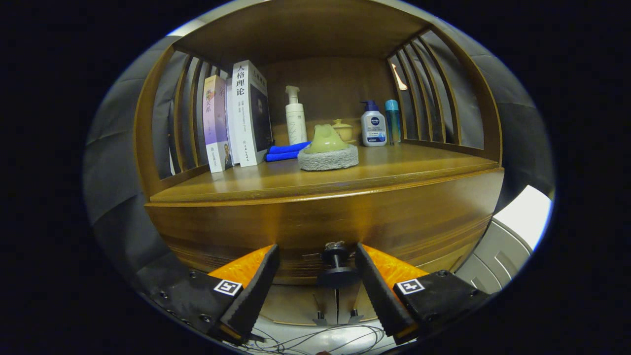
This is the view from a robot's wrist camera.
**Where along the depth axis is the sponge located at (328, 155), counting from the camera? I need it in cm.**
17.3

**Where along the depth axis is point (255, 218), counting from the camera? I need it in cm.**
12.8

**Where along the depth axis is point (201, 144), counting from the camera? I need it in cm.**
27.8

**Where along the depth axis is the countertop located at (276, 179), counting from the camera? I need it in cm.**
15.9

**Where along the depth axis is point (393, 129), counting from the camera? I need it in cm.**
36.7

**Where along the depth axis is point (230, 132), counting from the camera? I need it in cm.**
27.8

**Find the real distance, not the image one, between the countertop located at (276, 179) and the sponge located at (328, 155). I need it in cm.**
6.3

